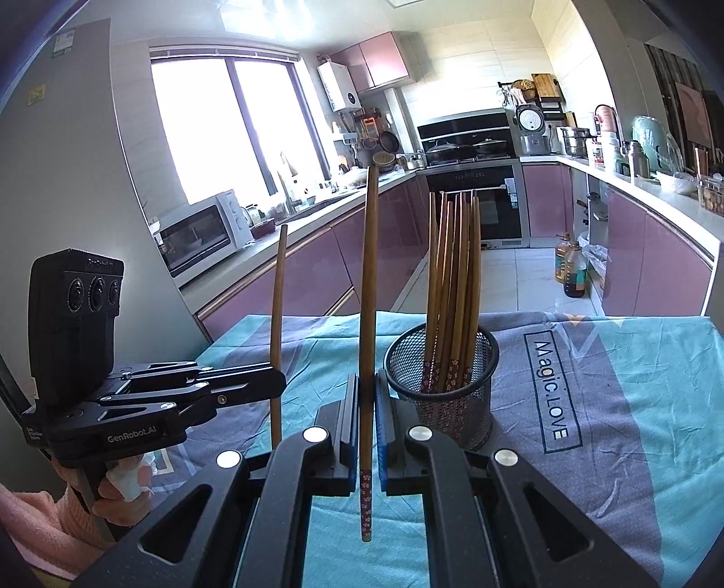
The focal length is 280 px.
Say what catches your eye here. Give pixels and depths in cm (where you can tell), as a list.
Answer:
- white microwave (198, 235): 80.2 cm
- large window (235, 131)

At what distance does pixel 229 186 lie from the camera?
1.38 metres

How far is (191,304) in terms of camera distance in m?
0.63

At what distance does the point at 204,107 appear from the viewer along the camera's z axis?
1.11m

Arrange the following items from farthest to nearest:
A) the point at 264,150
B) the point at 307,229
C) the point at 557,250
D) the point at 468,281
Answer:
the point at 264,150
the point at 557,250
the point at 307,229
the point at 468,281

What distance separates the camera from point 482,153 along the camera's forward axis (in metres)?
1.85

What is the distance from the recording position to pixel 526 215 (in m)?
1.85

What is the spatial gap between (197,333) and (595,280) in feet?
5.88

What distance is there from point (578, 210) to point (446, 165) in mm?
1085

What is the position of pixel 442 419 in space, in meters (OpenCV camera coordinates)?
(0.054, 0.074, 0.178)

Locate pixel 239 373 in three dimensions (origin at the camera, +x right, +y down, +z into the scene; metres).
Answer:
(-0.068, 0.033, 0.138)

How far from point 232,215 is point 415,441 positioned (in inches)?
41.05

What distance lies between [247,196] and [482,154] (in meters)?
1.82

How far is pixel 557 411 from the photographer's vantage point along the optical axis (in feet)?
0.66

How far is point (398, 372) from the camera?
0.22m

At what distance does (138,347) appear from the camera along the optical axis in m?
0.43

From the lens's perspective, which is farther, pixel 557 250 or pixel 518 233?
pixel 518 233

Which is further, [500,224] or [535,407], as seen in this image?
[500,224]
